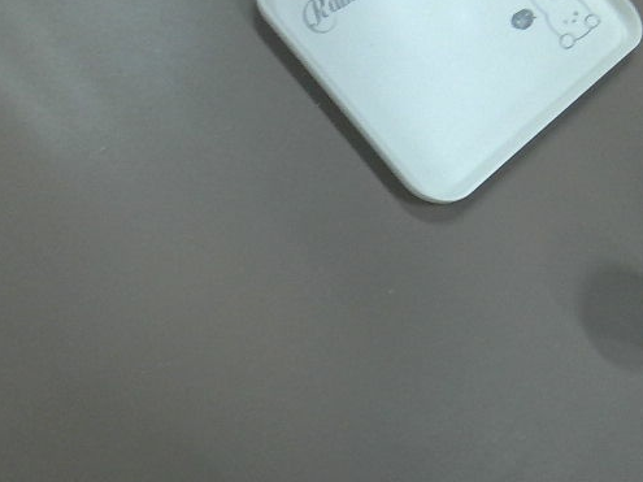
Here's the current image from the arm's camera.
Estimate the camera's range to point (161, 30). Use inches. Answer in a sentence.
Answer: In camera coordinates, point (161, 30) has a depth of 16.1 inches.
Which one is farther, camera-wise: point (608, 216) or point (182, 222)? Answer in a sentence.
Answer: Seen from the camera, of point (608, 216) and point (182, 222) the further one is point (608, 216).
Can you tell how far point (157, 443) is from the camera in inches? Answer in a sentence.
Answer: From where the picture was taken, point (157, 443) is about 12.7 inches away.
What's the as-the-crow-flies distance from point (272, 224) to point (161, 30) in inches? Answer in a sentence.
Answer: Between point (272, 224) and point (161, 30), the distance is 6.0 inches.
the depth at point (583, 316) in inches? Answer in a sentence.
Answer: The estimated depth of point (583, 316) from the camera is 17.3 inches.
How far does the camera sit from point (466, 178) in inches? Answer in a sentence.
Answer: Point (466, 178) has a depth from the camera of 17.5 inches.
